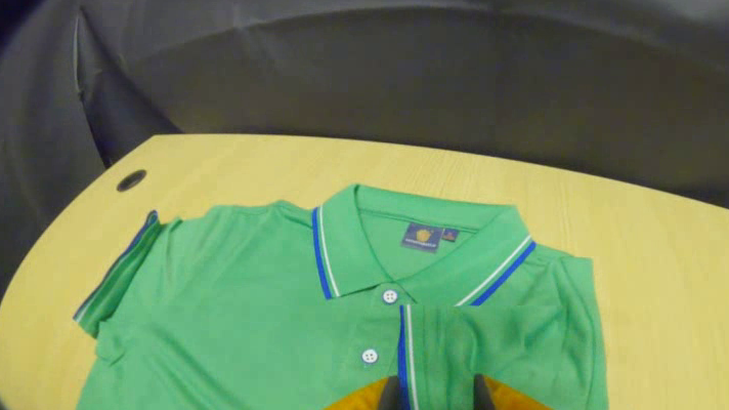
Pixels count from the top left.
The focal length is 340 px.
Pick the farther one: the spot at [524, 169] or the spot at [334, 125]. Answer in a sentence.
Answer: When the spot at [524, 169] and the spot at [334, 125] are compared by camera distance, the farther is the spot at [334, 125].
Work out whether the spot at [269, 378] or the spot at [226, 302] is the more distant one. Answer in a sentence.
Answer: Of the spot at [269, 378] and the spot at [226, 302], the more remote from the camera is the spot at [226, 302].
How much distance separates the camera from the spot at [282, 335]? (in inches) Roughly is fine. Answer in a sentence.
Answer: As far as I can tell, the spot at [282, 335] is 8 inches from the camera.
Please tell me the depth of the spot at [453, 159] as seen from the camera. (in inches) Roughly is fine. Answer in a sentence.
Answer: The distance from the camera to the spot at [453, 159] is 14 inches.
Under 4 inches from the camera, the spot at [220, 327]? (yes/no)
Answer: no
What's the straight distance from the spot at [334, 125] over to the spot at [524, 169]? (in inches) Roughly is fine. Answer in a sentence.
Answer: The direct distance between the spot at [334, 125] and the spot at [524, 169] works out to 9 inches.
